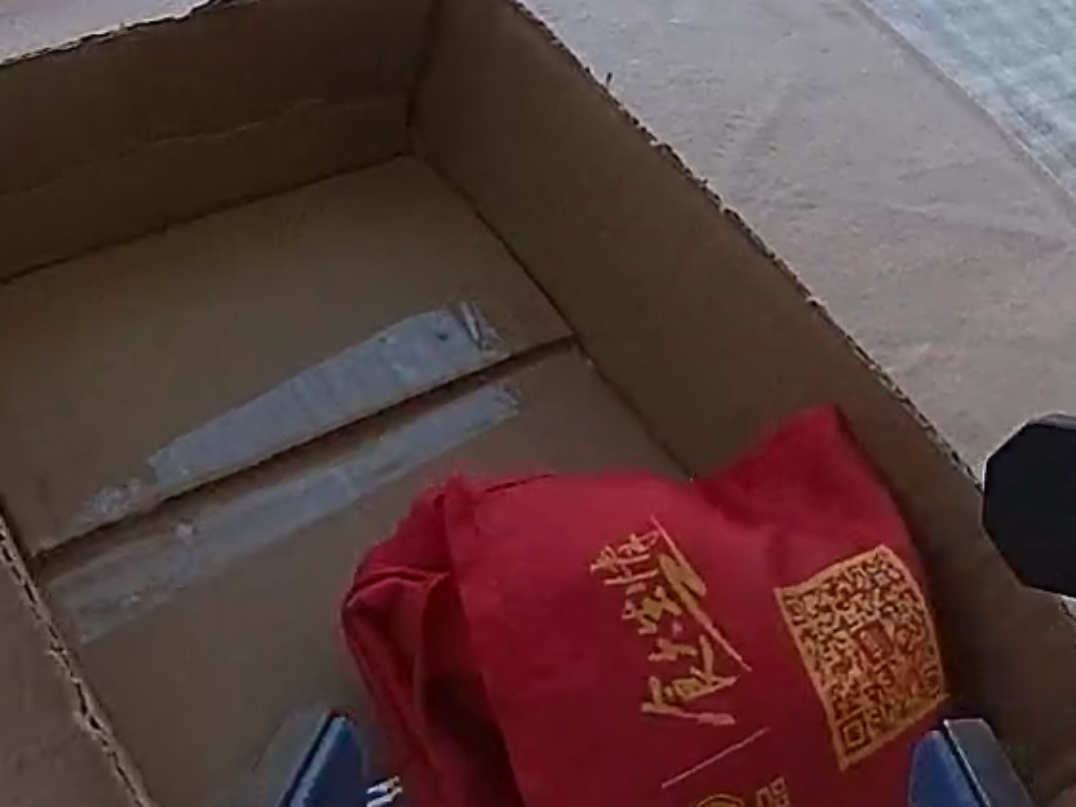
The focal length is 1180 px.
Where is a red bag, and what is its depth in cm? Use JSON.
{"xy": [657, 703], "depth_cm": 20.1}
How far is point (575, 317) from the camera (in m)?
0.308
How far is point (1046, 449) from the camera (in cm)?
12.1
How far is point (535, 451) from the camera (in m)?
0.286
